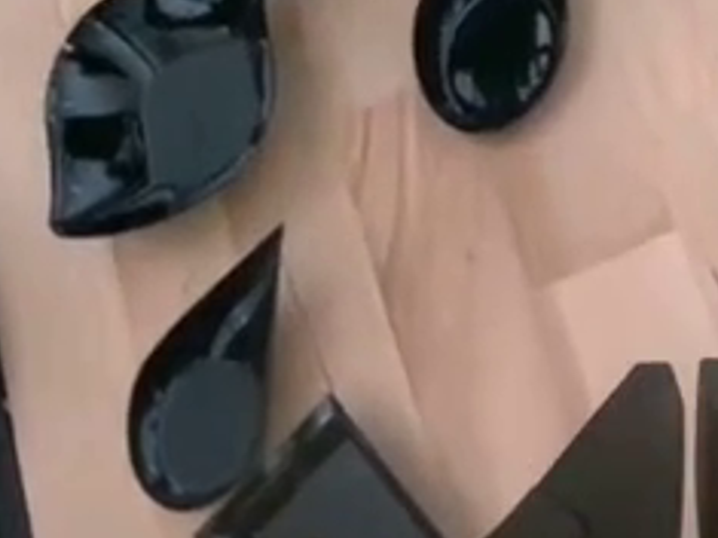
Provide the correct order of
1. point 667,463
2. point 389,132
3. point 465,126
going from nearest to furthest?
point 667,463, point 465,126, point 389,132

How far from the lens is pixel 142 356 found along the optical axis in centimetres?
35.6

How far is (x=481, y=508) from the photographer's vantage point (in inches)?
11.24

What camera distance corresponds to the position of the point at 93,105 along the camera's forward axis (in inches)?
13.88

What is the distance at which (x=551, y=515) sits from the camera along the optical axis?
0.068m

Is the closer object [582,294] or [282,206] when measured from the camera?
[582,294]

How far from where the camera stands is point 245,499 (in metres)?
0.310

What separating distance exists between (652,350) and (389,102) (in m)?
0.117

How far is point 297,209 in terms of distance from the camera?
1.091ft

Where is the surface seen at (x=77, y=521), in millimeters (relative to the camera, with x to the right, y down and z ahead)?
(-88, 83, 360)

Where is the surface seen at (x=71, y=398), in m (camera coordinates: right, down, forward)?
(-0.093, 0.043, 0.369)

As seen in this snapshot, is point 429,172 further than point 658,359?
Yes

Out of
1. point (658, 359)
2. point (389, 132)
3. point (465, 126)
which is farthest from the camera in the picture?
point (389, 132)

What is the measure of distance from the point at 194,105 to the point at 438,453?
0.135 m

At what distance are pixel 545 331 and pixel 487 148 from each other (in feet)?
0.195

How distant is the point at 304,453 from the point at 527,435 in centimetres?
6.7

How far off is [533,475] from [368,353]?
65 millimetres

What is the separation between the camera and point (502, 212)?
11.60 inches

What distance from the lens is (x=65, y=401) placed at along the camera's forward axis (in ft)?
1.212

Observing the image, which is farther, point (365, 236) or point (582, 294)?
point (365, 236)

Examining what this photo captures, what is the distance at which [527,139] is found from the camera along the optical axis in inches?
11.57

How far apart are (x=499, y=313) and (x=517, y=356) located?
0.014 m

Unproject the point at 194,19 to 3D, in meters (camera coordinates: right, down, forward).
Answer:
(-0.050, -0.080, 0.336)
